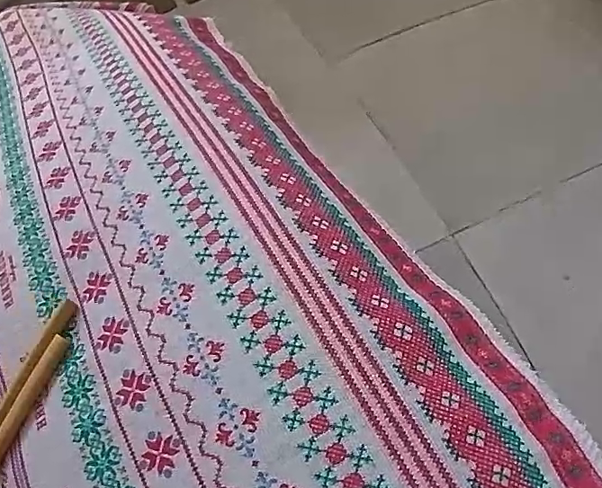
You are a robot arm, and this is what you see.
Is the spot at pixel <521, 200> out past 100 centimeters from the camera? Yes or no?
No
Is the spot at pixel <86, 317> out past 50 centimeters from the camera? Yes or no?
No
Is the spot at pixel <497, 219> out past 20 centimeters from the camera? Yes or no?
Yes
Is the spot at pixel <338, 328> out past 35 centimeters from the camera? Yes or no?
No
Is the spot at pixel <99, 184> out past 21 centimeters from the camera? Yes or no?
Yes
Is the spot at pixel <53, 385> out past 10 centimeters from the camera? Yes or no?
Yes
